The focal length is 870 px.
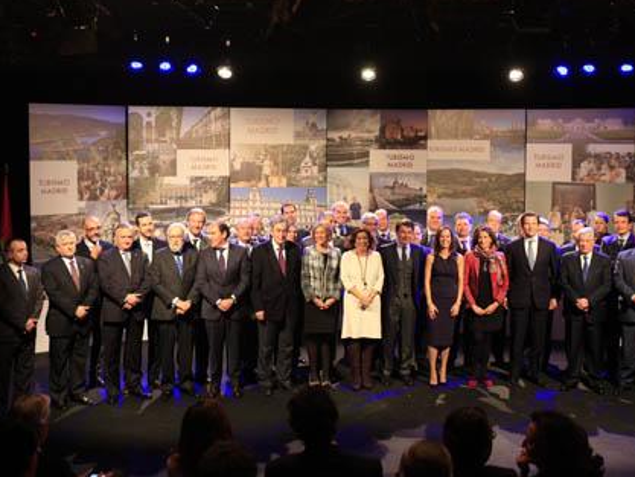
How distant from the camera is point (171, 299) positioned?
26.3 ft

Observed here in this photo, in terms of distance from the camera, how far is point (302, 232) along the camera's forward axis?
37.3 ft

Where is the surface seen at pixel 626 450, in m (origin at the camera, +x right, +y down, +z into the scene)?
(2.38, 1.63, 6.69)

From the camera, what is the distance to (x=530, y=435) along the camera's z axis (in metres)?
3.60

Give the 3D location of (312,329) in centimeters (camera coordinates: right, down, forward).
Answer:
(-4, 88, 837)

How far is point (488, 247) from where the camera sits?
28.1ft

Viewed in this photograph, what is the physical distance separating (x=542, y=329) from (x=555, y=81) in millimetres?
4035

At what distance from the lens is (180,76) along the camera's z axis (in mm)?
11040

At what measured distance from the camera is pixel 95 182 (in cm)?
1071

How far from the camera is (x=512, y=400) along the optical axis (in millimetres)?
8131

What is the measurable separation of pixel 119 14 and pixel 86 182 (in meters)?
2.23

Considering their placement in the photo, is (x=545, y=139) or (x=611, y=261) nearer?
(x=611, y=261)

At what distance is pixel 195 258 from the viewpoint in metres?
8.19

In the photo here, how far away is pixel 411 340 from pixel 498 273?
110cm

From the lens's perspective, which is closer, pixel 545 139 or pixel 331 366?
pixel 331 366

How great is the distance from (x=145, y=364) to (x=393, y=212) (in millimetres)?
3848

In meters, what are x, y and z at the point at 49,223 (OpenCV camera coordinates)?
(-3.19, -0.18, 10.35)

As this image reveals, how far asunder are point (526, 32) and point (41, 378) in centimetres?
625

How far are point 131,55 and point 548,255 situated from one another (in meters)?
5.01

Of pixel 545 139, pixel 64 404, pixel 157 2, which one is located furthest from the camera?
pixel 545 139

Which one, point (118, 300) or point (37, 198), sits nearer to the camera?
point (118, 300)

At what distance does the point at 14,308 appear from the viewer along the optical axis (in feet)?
23.8

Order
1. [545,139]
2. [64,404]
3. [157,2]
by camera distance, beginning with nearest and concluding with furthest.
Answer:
[64,404], [157,2], [545,139]
